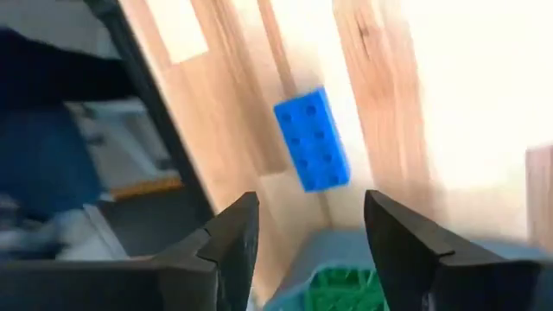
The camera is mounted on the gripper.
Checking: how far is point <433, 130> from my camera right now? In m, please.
About 0.173 m.
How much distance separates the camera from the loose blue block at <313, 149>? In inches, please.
About 7.3 in.
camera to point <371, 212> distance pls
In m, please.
About 0.094 m.
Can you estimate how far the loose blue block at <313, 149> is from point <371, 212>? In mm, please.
About 96 mm.
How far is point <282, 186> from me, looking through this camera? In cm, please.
About 22.2 cm.
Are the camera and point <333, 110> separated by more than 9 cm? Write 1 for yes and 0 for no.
1
